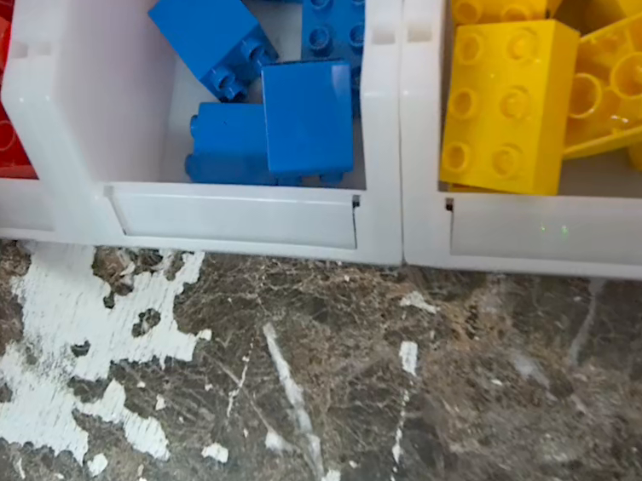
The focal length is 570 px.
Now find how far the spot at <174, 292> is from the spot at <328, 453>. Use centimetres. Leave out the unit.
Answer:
8.8
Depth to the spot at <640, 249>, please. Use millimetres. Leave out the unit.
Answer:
178
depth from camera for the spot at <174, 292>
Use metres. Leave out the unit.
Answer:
0.248
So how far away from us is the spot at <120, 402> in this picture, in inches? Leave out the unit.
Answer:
9.7
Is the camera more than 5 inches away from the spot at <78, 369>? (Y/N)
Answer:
Y
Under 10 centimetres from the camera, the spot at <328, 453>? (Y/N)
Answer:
N
